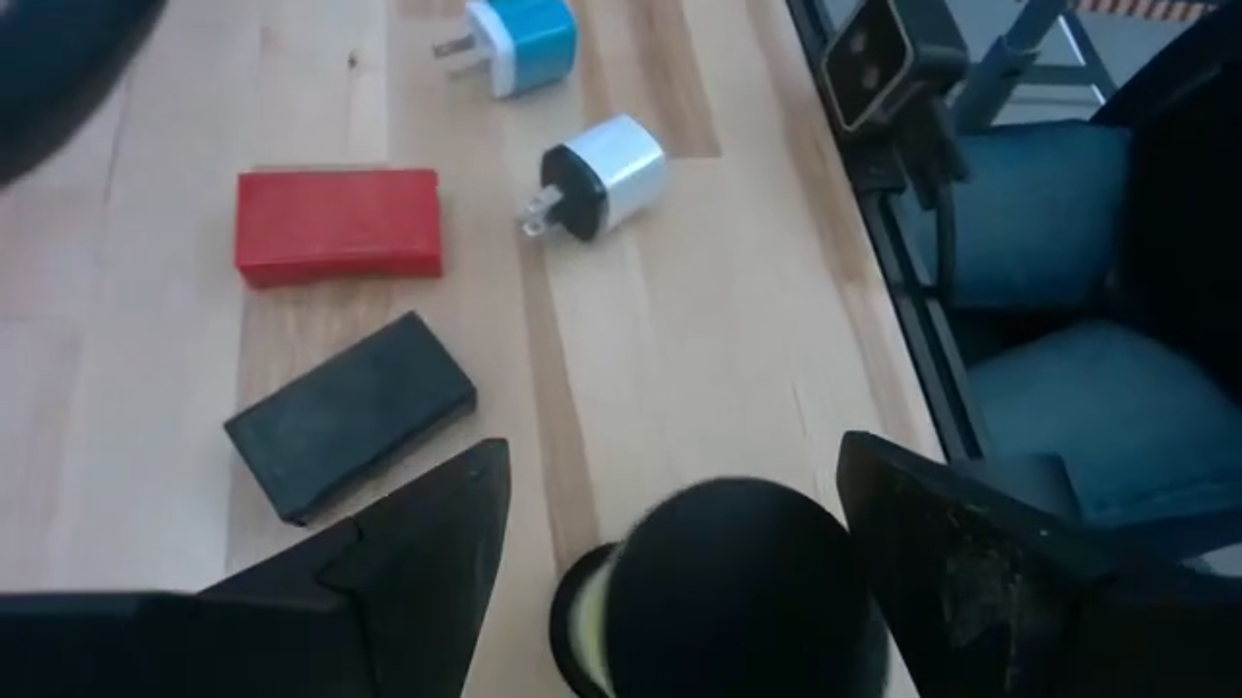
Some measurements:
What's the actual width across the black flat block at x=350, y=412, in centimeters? 3.4 centimeters
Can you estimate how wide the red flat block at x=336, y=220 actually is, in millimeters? 36 millimeters
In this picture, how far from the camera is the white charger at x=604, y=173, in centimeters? 20.9 centimeters
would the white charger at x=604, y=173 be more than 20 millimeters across Yes
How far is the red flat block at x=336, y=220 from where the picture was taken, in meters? 0.200 meters
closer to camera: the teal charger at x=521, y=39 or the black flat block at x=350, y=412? The black flat block
